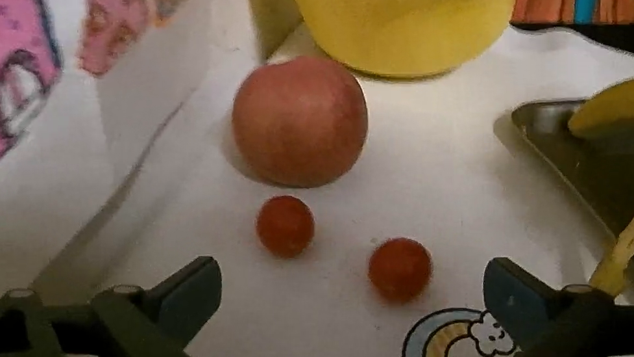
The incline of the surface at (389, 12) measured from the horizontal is 60°.
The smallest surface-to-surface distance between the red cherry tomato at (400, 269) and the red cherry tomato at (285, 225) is 30 mm.
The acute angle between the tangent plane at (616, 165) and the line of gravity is 88°.
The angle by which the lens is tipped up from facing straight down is 54°.
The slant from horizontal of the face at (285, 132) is 72°.
